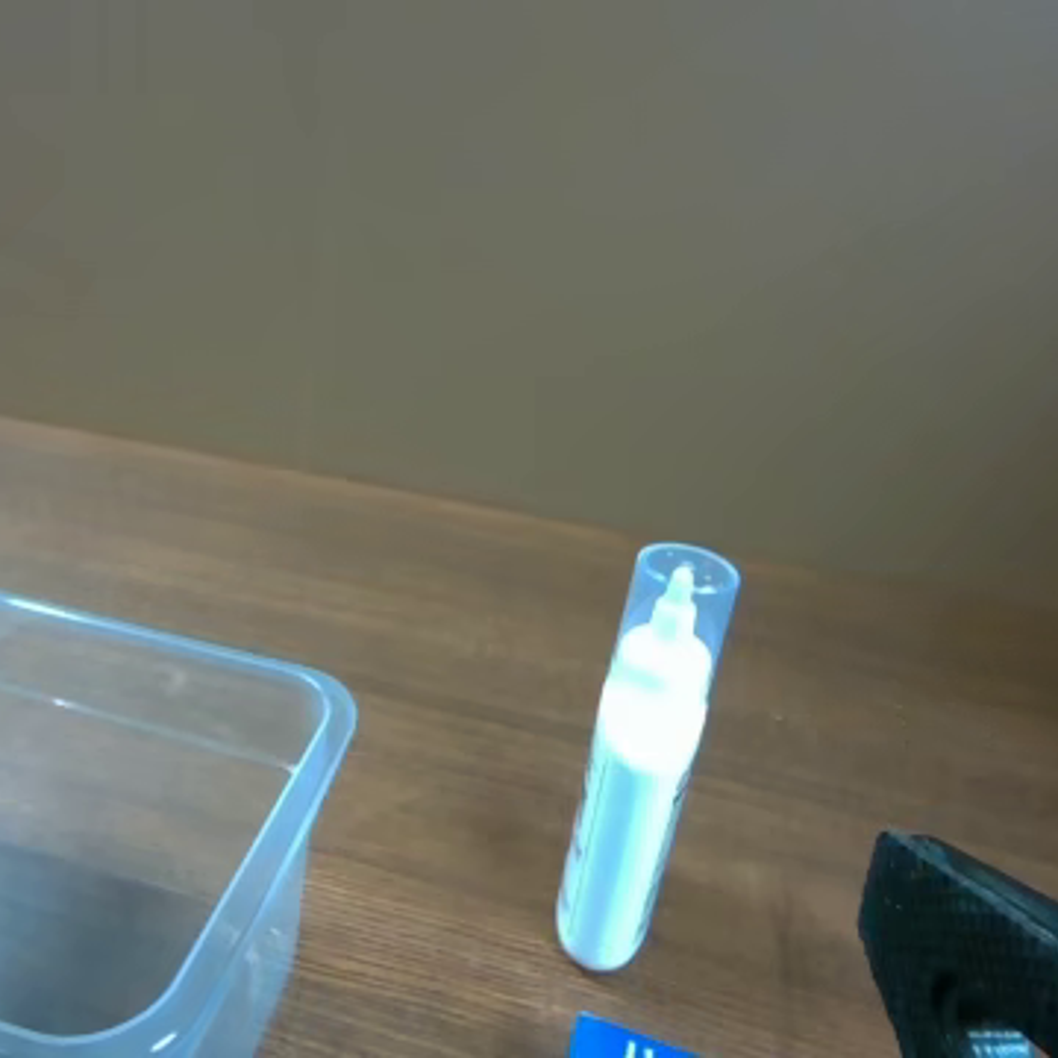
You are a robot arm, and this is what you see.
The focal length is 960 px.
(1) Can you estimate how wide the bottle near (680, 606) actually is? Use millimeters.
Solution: Approximately 27 millimeters.
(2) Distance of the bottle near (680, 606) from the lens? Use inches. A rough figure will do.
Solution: 11 inches from the camera.
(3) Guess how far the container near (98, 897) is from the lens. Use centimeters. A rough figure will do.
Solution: It's about 31 centimeters away.
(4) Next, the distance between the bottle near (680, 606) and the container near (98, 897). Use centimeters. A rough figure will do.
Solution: Roughly 21 centimeters in a straight line.
